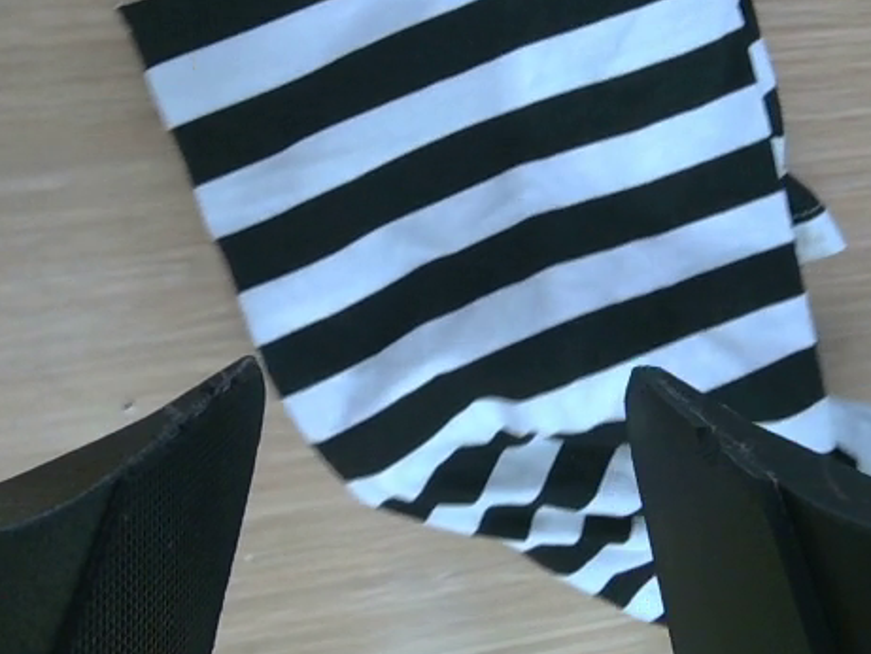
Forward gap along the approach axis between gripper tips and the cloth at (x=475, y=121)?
About 11.7 cm.
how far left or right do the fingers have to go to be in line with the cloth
0.7 cm to the right.
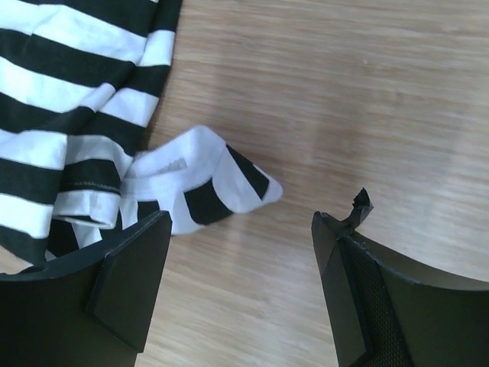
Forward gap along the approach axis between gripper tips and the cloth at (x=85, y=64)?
About 7.1 cm.
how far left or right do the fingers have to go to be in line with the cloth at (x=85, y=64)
8.5 cm to the left.
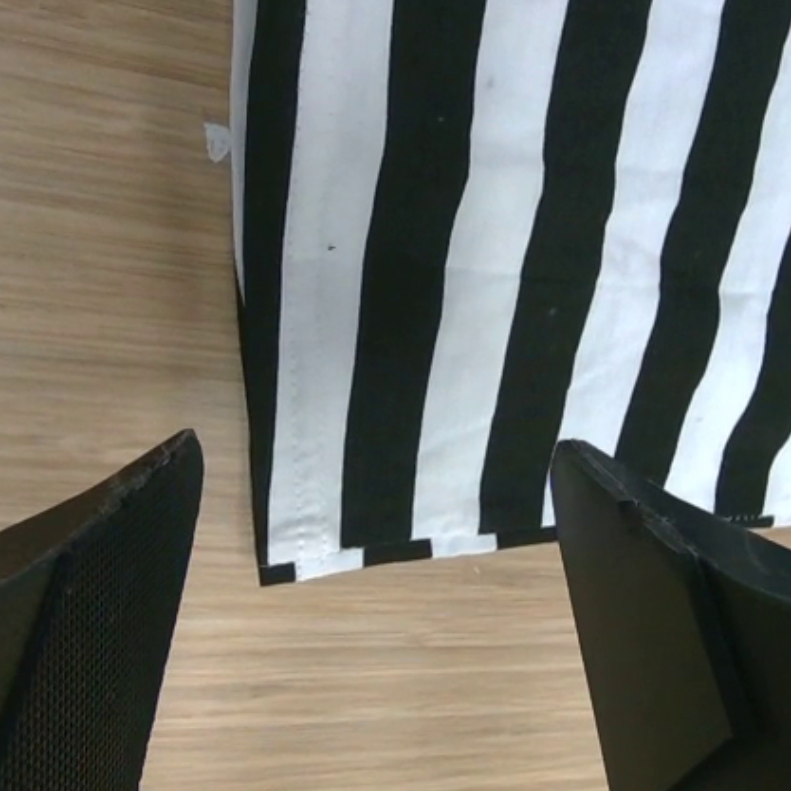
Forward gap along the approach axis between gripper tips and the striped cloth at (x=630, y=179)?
About 6.5 cm.
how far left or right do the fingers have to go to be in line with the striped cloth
5.9 cm to the right.
